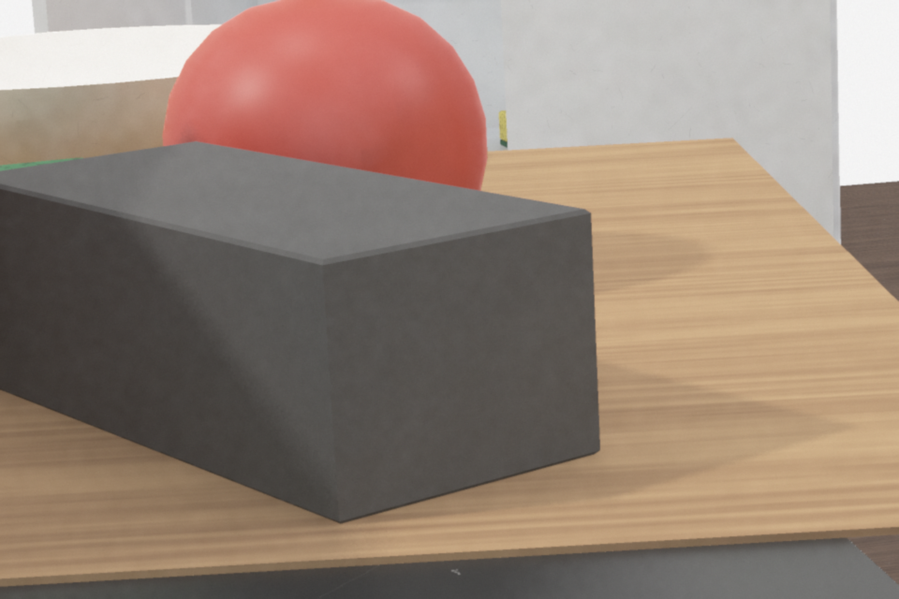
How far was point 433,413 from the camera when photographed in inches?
15.82

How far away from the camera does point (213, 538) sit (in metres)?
0.390

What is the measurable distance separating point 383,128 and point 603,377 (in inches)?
3.59

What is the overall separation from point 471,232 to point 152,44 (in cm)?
44.2

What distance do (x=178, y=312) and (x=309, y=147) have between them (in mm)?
114

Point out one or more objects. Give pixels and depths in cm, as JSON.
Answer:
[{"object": "box", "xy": [302, 321], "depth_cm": 39.1}]

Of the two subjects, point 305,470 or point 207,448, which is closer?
point 305,470

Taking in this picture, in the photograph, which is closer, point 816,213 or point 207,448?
point 207,448

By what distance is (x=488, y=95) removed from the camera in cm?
267.4

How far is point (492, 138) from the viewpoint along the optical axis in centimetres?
259.6

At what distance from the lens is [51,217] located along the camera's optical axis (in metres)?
0.462

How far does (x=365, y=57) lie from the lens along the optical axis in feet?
1.767

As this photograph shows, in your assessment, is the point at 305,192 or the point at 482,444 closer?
the point at 482,444

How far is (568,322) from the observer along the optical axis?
418 mm

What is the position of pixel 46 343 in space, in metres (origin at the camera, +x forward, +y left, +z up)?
(0.474, 0.084, -0.009)

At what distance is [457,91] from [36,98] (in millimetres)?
164

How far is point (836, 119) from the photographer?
2316 mm

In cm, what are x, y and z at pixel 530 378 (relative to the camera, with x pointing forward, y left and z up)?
(41.4, -1.5, -1.4)
